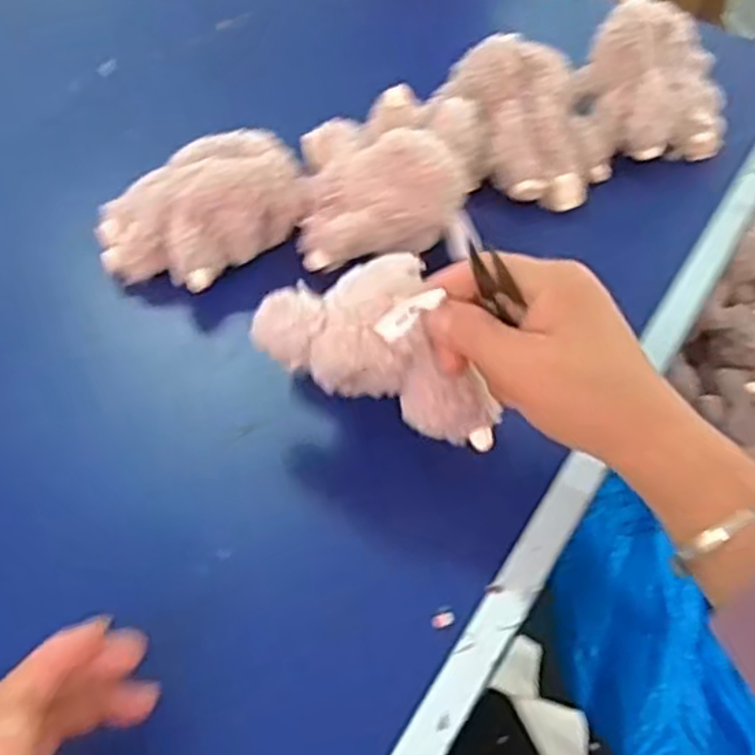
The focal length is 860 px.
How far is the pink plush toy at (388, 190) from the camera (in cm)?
55.0
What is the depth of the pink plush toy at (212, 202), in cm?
54.3
